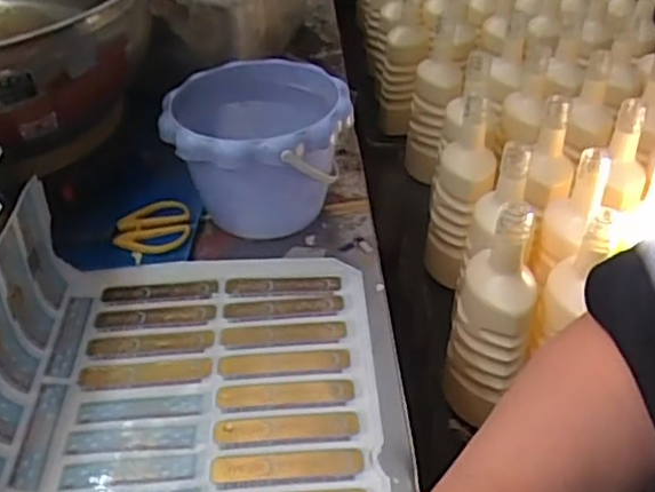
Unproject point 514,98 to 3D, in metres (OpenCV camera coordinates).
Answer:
(0.278, -0.218, 1.048)

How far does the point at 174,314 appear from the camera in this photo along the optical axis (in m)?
0.56

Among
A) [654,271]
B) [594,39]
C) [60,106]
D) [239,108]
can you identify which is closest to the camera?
[654,271]

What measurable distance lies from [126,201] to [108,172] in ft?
0.11

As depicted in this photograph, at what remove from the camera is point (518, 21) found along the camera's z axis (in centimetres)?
110.9

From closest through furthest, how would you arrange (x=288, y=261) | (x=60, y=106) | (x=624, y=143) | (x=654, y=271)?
(x=654, y=271)
(x=60, y=106)
(x=288, y=261)
(x=624, y=143)

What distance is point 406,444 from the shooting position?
0.46 m

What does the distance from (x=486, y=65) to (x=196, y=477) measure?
2.501 feet

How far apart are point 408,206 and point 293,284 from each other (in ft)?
2.53

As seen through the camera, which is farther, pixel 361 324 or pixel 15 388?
pixel 361 324

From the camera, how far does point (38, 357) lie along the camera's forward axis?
0.51 m

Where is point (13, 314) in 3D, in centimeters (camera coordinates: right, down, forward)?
(-21.7, 4.7, 48.8)

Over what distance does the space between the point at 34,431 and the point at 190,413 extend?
10.2cm

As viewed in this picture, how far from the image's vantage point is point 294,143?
0.54 meters

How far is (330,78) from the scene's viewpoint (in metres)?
0.60

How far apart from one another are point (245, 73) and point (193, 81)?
48 millimetres

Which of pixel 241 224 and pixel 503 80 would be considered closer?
pixel 241 224

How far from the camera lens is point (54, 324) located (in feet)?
1.78

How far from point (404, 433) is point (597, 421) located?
0.557 ft

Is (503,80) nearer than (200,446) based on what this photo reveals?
No

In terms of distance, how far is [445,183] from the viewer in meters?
0.89

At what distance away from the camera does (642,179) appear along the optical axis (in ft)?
2.91

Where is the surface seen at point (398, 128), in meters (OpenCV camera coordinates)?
(0.138, -0.228, 1.379)
